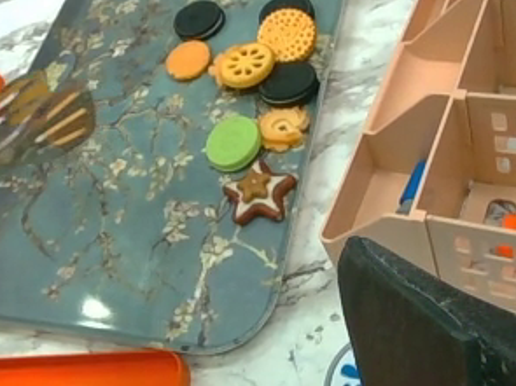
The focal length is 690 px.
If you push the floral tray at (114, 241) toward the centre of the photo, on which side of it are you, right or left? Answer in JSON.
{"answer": "left"}

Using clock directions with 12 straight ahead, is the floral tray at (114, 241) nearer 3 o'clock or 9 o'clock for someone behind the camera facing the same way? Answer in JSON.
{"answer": "9 o'clock"}

